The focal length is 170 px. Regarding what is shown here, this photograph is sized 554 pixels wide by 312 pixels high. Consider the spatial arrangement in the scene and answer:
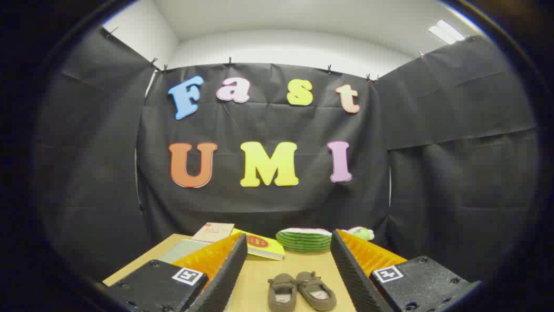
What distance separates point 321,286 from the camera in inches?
13.73

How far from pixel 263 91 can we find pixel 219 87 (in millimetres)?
328

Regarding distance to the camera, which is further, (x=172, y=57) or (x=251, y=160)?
(x=172, y=57)

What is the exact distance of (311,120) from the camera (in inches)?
46.54

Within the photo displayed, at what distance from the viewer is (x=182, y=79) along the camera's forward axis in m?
1.118

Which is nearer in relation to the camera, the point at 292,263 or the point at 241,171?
the point at 292,263

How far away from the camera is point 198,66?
116.4 cm

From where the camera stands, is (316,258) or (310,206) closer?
(316,258)

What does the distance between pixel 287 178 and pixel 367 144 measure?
0.686m

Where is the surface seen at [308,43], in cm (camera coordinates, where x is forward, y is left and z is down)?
(134.6, -28.7, -128.8)

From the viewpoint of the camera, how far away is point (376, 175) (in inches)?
44.59

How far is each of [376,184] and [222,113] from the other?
4.094 ft

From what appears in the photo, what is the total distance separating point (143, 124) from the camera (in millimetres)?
987

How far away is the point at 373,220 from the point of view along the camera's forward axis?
3.499 feet

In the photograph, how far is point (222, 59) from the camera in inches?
48.72

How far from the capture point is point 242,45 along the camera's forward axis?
4.215ft

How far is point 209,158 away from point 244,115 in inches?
15.35

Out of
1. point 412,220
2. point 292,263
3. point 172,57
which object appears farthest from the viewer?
point 172,57

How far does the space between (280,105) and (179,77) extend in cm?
89.1

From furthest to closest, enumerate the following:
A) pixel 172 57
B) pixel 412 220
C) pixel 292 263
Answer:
1. pixel 172 57
2. pixel 412 220
3. pixel 292 263

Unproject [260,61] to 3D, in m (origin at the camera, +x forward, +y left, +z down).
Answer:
(1.259, 0.148, -0.919)

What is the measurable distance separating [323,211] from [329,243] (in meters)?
0.363

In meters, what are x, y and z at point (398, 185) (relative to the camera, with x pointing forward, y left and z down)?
(1.057, -0.910, 0.236)
